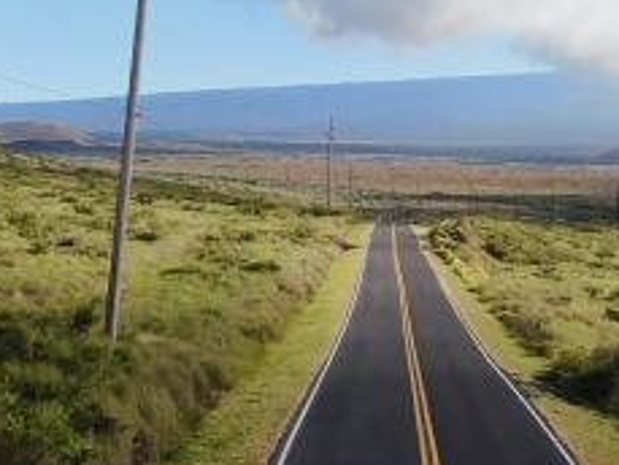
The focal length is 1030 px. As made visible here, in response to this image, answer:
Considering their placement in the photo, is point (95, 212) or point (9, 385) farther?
point (95, 212)

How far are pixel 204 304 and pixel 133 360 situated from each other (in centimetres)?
1207

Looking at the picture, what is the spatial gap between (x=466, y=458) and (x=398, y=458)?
1.52m

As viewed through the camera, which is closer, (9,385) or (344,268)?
(9,385)

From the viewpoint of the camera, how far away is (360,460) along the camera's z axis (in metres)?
22.3

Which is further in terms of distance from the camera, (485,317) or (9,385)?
(485,317)

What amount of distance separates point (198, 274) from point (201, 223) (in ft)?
93.6

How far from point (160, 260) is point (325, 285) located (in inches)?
348

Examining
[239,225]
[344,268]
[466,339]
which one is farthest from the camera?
[239,225]

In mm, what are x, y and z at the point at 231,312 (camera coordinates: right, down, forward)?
(-2733, 2823, 37837)

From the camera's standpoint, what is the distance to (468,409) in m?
27.9

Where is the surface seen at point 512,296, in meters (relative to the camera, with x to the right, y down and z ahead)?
(10.39, 3.21, 52.27)

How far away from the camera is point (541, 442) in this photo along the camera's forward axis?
24.6 m

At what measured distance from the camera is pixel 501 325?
45.0 m

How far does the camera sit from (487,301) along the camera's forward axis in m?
52.2

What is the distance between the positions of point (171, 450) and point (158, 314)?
1265 cm

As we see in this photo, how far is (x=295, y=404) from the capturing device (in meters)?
27.7

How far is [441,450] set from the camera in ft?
77.1

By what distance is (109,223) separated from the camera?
2481 inches

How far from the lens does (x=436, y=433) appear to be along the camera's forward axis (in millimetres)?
25018

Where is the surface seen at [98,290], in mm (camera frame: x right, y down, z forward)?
(-7608, 2065, 38759)

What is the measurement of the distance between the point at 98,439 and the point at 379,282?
3765 cm

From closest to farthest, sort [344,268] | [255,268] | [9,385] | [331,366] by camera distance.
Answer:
[9,385] → [331,366] → [255,268] → [344,268]
